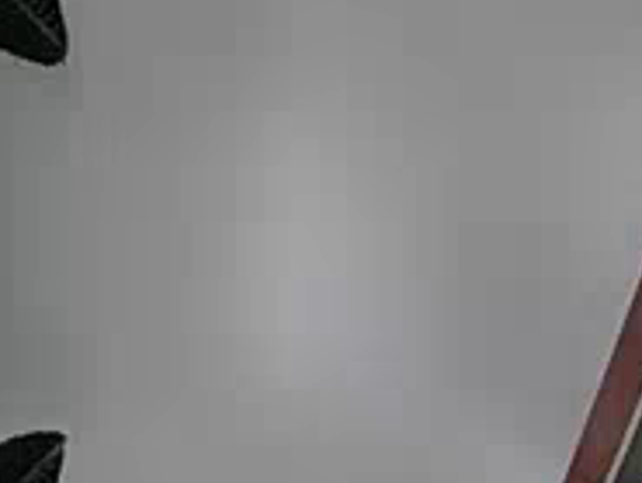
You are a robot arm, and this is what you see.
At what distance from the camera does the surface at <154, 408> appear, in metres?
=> I'd estimate 0.302 metres.
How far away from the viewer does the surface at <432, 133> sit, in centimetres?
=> Close to 32.9 centimetres.
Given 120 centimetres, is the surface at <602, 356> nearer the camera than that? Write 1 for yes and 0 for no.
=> 1
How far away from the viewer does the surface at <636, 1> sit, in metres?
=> 0.378 metres from the camera.
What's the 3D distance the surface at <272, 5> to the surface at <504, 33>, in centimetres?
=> Looks like 12.5 centimetres.
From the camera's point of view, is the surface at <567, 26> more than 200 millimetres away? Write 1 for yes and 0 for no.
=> 1
